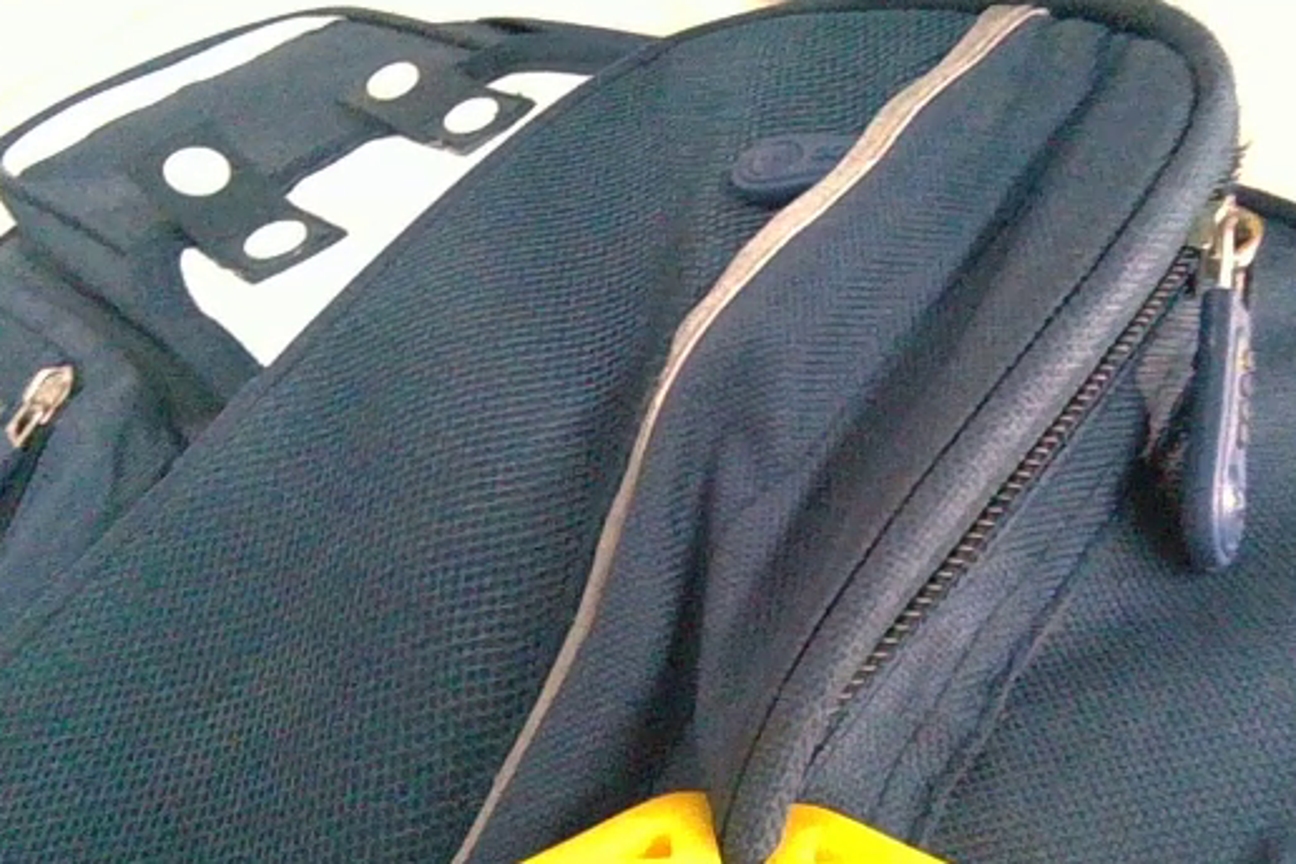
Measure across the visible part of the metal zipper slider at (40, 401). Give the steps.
Real size ≈ 1.9 cm
Endpoints: (11, 441), (66, 366)
Size in the image = √((66 - 11)² + (441 - 366)²) = 93 px
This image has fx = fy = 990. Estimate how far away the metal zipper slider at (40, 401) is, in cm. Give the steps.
Distance = focal length × real size / size in the image = 990 × 1.9 / 93 = 20.2 cm
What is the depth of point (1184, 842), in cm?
10.1
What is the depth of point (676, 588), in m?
0.12
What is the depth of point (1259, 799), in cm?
10.3
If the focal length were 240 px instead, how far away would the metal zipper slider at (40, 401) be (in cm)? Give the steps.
Distance = focal length × real size / size in the image = 240 × 1.9 / 93 = 4.9 cm
